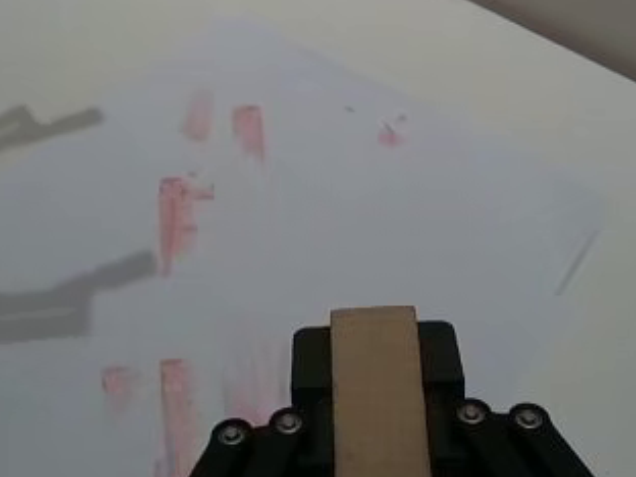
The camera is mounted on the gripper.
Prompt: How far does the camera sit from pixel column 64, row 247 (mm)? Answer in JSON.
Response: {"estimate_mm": 304}

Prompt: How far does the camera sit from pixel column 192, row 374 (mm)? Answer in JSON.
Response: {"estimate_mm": 275}

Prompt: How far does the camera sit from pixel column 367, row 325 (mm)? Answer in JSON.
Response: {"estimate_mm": 158}

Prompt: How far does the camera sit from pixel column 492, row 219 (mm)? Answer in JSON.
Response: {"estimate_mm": 310}

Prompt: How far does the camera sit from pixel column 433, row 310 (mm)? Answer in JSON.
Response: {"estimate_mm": 288}

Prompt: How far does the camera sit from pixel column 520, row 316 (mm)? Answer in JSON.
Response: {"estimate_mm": 286}

